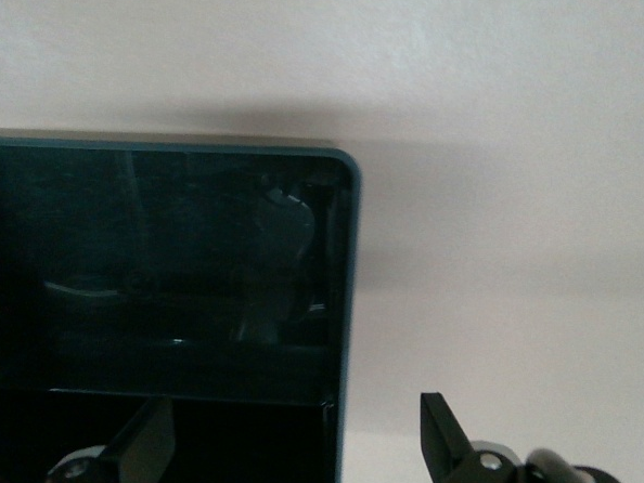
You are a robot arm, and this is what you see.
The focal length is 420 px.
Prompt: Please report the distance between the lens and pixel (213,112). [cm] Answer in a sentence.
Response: Looking through the camera, pixel (213,112) is about 27.3 centimetres away.

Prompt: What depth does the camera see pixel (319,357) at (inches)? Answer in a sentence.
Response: Pixel (319,357) sits 12.9 inches from the camera.

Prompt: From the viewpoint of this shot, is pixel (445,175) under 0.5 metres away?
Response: yes

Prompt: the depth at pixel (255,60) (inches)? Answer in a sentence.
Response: Pixel (255,60) lies at roughly 10.3 inches from the camera.

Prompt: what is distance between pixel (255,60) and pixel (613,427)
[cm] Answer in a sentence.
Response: Between pixel (255,60) and pixel (613,427), the distance is 40.3 centimetres.

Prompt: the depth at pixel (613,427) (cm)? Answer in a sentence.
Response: From the viewpoint of this photo, pixel (613,427) is 34.7 centimetres away.

